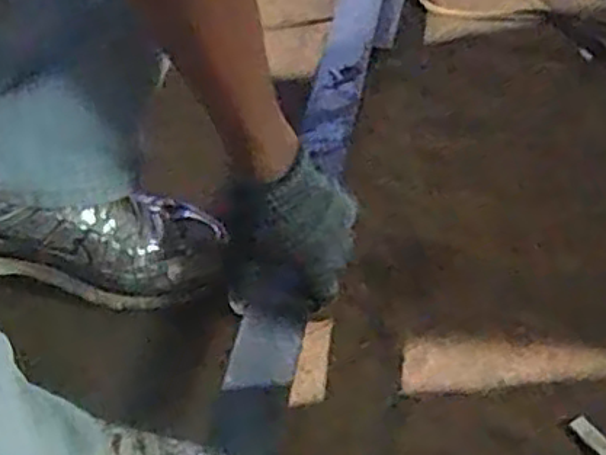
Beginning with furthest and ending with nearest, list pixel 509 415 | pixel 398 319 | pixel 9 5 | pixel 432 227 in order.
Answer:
1. pixel 432 227
2. pixel 398 319
3. pixel 509 415
4. pixel 9 5

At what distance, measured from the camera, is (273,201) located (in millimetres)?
577

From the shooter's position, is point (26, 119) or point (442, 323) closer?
point (26, 119)

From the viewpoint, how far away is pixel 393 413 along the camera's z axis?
0.603 metres

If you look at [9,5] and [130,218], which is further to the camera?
[130,218]

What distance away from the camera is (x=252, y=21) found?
0.499 meters

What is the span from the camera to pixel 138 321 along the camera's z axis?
64.7cm

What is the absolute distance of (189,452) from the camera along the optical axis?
0.451 metres

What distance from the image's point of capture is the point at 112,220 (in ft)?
2.018

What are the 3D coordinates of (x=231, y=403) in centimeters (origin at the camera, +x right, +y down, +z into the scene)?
(-5.5, 13.6, 62.4)

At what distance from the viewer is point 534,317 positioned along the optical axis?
663 mm

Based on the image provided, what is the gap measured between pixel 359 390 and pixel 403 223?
17.8 cm

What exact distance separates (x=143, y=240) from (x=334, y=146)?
0.684 feet

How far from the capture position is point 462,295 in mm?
677

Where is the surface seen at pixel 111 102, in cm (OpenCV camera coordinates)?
(-13.0, -8.4, 55.3)

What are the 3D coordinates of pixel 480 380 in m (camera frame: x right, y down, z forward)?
(0.132, 0.115, 0.613)

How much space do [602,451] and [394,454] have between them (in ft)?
0.473

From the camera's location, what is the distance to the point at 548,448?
577 mm

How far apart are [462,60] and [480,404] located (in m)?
0.439

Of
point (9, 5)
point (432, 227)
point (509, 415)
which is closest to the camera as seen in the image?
point (9, 5)

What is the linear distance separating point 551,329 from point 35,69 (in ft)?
1.415

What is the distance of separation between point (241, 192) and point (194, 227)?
0.104 m

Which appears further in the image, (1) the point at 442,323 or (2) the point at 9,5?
(1) the point at 442,323
